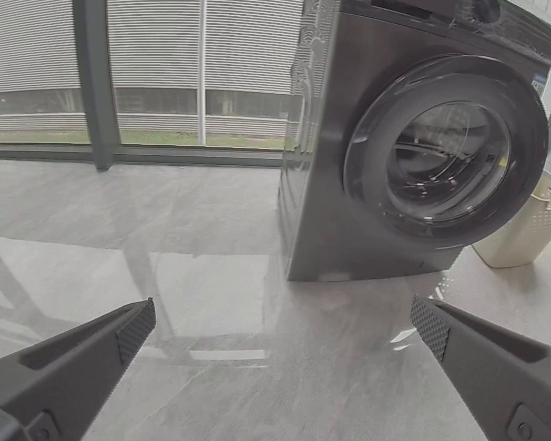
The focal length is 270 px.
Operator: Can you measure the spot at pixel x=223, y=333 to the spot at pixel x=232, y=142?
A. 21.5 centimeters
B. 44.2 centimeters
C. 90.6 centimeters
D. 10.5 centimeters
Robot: C
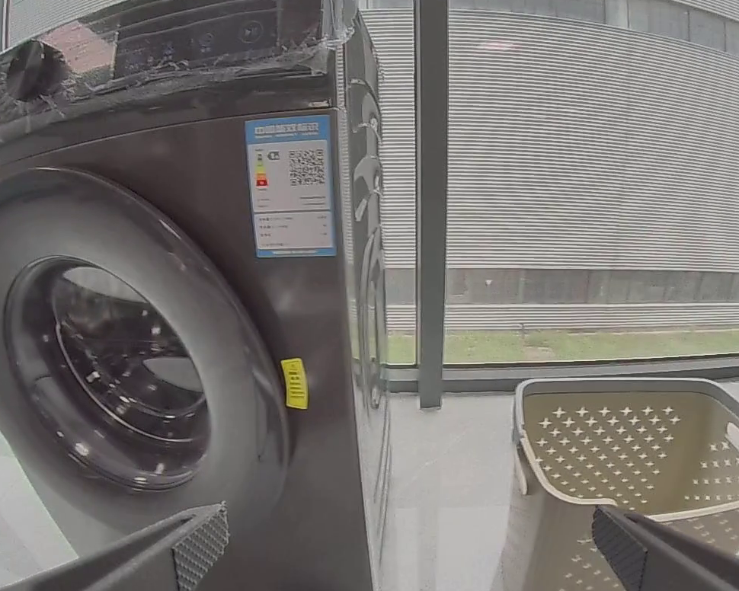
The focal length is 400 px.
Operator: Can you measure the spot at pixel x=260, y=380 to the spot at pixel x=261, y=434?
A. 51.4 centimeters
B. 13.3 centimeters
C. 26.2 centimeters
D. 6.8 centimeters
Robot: D
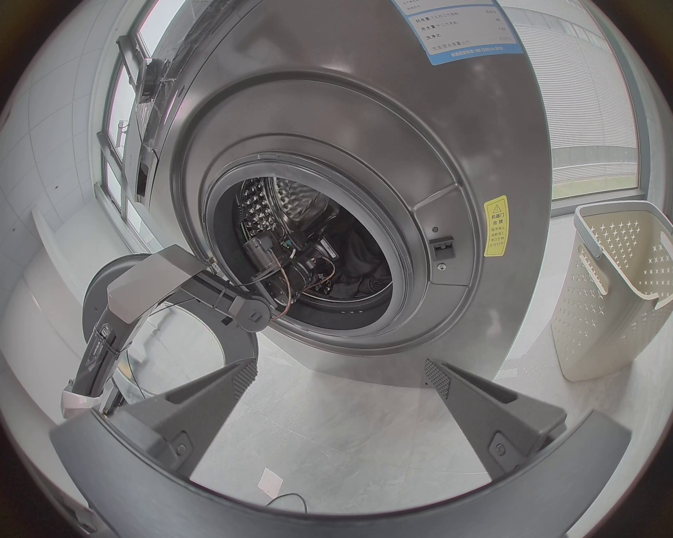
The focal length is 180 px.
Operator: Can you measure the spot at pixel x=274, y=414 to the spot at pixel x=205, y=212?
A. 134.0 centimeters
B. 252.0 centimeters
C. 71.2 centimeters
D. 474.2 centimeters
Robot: C
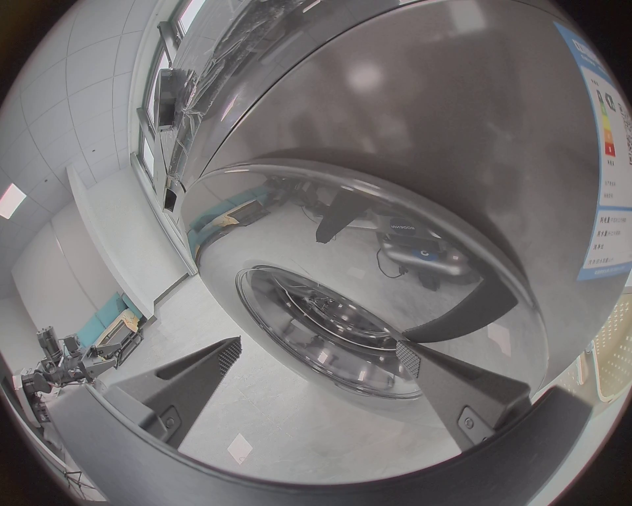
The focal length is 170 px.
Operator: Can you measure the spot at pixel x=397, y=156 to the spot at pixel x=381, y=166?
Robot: 0.6 centimeters
